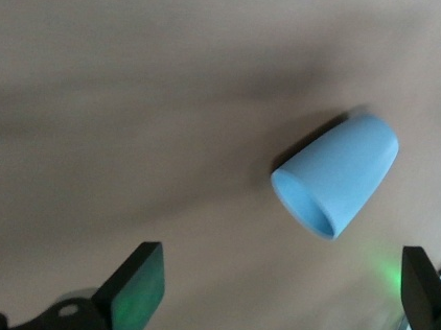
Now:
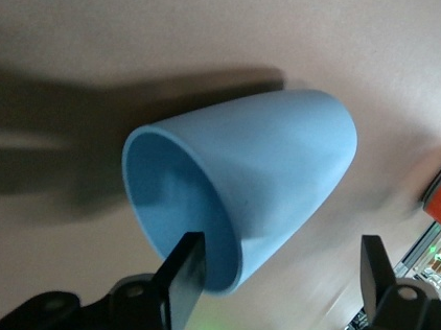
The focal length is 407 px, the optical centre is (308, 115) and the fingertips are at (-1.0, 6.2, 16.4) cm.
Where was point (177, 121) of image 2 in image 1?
[291, 162]
